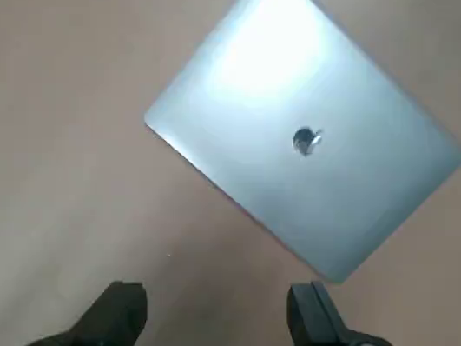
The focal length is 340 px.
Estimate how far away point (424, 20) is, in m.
0.354
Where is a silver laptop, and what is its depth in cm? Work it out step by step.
Location: (279, 109)
Opposite edges: (205, 39), (397, 225)
Span in the image = √((397 − 205)² + (225 − 39)²) = 267 px
Actual span ≈ 30.4 cm
Distance from the camera = focal length × actual span ÷ span in the image = 340 × 30.4 ÷ 267 = 38.7 cm
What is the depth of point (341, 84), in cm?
36.3
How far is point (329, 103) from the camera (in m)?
0.367
